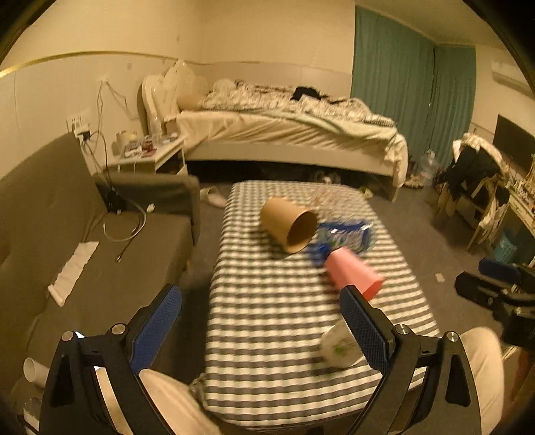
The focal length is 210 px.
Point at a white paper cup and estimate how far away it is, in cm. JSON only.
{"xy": [340, 351], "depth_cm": 20.4}
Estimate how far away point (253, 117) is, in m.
1.278
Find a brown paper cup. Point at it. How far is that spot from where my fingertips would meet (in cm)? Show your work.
Where the fingertips would meet: pixel (259, 282), depth ≈ 13.1 cm
Brown paper cup: pixel (292, 219), depth ≈ 34.0 cm
Forward = object depth − fingertip depth = 34.0 − 13.1 = 20.9 cm
Right of the fingertips ≈ 5.5 cm
Down from the fingertips ≈ -5.0 cm
Straight-line distance = √(forward² + right² + down²) = √(20.9² + 5.5² + (-5.0)²) = 22.2 cm
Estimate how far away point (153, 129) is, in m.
1.163
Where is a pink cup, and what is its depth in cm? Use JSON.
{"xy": [344, 266], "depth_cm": 30.1}
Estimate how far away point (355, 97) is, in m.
2.268
